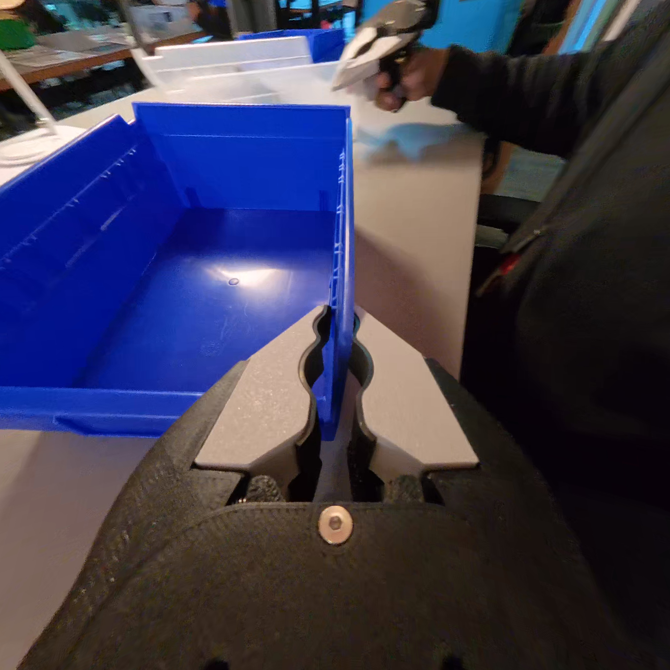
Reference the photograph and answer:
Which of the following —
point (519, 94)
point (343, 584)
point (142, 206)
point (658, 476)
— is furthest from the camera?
point (519, 94)

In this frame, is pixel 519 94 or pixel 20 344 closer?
pixel 20 344

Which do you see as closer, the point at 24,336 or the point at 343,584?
the point at 343,584

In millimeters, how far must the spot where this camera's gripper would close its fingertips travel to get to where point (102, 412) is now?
119

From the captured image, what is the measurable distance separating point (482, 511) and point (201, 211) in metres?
0.380

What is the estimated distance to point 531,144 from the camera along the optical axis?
1.469ft

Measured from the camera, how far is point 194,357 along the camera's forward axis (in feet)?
0.707

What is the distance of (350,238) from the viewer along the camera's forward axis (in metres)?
0.145

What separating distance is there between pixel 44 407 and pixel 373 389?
0.150 m

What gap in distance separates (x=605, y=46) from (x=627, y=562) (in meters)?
0.540

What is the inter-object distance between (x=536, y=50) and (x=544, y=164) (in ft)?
3.802

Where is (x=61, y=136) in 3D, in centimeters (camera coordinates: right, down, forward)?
(-45.9, -33.3, 47.2)

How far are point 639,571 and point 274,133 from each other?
473mm

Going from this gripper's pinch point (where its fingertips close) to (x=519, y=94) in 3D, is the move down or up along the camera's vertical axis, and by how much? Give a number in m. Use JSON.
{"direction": "up", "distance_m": 0.340}

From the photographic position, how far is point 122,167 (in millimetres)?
247

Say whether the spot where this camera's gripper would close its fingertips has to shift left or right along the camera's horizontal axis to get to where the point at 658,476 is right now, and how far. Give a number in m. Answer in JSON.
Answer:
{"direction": "right", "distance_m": 0.225}

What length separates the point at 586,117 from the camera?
1.222ft

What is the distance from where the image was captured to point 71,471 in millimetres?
170

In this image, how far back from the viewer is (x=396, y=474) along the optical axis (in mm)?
67

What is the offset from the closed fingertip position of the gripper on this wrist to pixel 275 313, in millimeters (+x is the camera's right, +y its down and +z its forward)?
(-51, -2, 89)

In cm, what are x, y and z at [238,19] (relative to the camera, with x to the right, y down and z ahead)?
(-52.1, -170.4, 151.9)

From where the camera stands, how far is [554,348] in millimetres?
233

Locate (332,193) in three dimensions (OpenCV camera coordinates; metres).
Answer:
(-0.003, -0.161, 0.321)

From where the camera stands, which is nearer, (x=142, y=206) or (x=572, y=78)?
(x=142, y=206)

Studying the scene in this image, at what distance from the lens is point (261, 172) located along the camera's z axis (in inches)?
12.13

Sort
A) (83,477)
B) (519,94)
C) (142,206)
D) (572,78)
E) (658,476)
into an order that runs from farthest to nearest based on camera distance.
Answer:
(519,94)
(572,78)
(142,206)
(658,476)
(83,477)

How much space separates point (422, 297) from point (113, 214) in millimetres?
278
